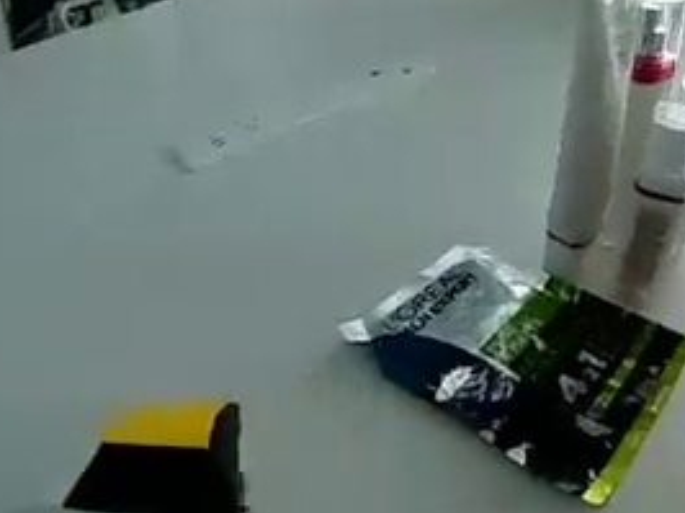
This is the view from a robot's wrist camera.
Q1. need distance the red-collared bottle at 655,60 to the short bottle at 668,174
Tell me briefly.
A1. Around 2.9 inches.

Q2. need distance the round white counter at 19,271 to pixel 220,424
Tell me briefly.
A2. Around 13.0 inches.

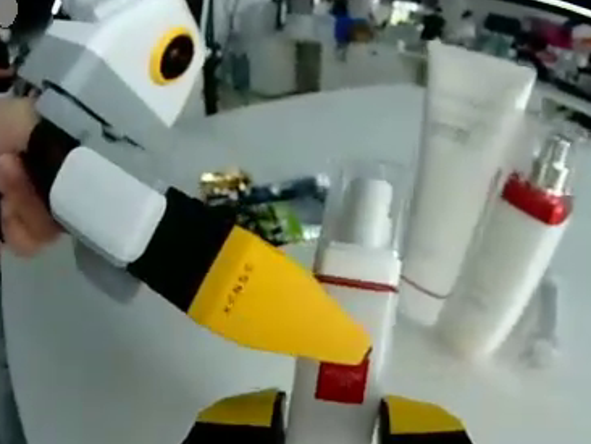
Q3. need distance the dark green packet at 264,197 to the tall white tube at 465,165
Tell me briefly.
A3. Around 9.7 inches.

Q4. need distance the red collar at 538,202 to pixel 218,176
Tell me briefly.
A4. Around 14.4 inches.

